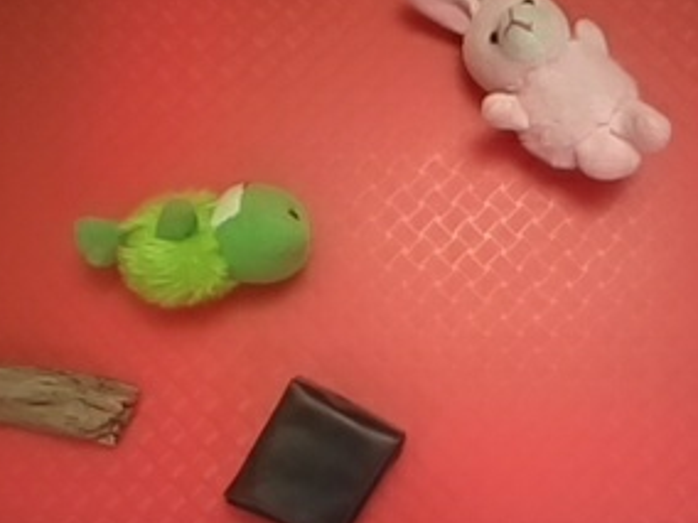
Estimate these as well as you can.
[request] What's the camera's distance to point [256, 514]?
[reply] 10.0 inches.
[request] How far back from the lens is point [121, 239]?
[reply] 10.4 inches.
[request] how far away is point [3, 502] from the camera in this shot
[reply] 11.1 inches.
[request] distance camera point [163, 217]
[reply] 10.1 inches.
